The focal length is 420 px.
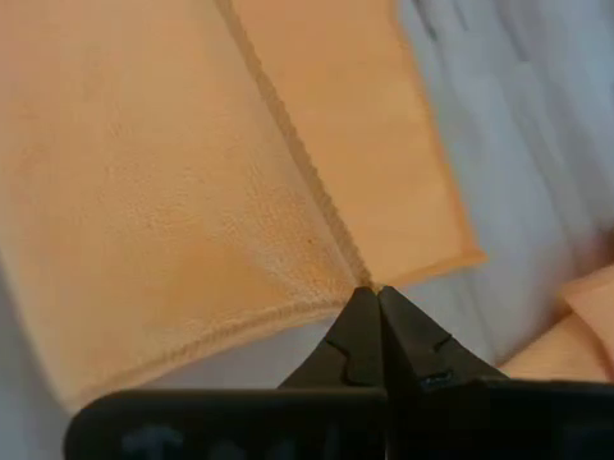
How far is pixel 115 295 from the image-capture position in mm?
157

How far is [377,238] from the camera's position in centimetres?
18.3

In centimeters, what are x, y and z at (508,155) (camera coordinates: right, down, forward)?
(10.0, -3.7, 20.2)

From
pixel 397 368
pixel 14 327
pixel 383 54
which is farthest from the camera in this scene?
pixel 383 54

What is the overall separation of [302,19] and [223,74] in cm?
4.6

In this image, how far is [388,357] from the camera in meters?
0.080

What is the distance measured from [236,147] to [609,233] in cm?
19.5

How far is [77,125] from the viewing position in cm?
16.2

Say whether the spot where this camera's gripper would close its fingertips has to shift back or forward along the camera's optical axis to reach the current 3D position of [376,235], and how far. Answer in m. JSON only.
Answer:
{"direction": "forward", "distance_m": 0.075}

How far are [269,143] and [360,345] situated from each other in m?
0.120

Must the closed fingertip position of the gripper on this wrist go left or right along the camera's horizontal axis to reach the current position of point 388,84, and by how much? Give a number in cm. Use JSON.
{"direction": "right", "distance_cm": 2.2}

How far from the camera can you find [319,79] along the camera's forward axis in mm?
186

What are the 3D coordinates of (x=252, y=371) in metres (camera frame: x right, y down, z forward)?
(-0.021, 0.056, 0.166)

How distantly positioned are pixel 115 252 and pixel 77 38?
3.35 inches

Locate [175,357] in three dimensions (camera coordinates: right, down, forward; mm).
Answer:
(-49, 48, 159)

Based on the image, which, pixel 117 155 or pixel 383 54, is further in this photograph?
pixel 383 54

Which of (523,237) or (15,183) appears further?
(523,237)

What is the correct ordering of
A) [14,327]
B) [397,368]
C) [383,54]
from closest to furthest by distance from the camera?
[397,368] → [14,327] → [383,54]

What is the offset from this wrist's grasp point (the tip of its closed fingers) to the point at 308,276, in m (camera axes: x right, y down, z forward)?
(-0.015, 0.000, 0.062)

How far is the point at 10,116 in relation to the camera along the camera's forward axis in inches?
6.25

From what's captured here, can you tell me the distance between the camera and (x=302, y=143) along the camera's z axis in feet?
0.589

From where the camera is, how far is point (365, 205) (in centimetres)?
18.4

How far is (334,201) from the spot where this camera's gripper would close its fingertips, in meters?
0.078

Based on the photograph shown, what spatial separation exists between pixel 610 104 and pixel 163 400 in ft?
0.887

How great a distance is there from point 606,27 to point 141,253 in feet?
0.888

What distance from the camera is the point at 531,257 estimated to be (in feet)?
0.650

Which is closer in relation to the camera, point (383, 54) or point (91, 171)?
point (91, 171)
